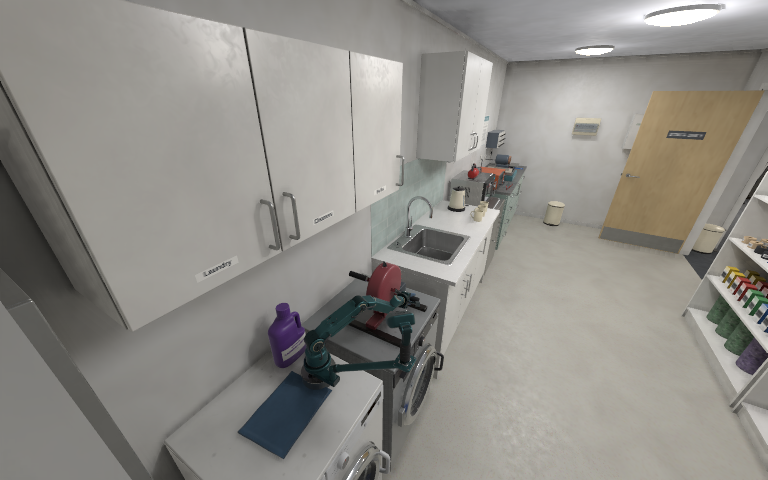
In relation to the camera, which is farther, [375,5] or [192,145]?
[375,5]

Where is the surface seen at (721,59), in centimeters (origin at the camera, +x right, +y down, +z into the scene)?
(411.3, -220.0, 348.4)

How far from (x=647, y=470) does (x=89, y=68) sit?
111.93 inches

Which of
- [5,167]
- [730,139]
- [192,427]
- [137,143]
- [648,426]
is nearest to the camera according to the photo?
[137,143]

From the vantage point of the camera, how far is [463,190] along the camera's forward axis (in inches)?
111.60

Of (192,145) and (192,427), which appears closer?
(192,145)

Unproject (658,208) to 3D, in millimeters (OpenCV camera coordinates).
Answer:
(3761, -432, 3917)

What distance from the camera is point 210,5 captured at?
835mm

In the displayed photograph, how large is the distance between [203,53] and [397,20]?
1482 mm

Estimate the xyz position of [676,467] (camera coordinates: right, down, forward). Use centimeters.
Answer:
(171.9, 133.7, 168.0)

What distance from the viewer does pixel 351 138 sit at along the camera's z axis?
3.500 ft

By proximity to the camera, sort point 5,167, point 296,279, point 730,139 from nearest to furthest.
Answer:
point 5,167
point 296,279
point 730,139

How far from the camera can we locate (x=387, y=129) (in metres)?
1.275

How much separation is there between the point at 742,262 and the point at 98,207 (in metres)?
4.133

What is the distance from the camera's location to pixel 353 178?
1135mm

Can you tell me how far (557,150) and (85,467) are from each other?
5.643 metres

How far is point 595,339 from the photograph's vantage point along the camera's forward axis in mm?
2574

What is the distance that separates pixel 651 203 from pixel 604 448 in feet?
11.956

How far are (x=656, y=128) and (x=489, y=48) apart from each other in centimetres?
239.2

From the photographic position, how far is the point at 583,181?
4.653 metres

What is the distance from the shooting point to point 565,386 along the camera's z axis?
2151 millimetres

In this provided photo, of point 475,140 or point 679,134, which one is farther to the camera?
point 679,134

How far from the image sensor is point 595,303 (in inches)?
119.25
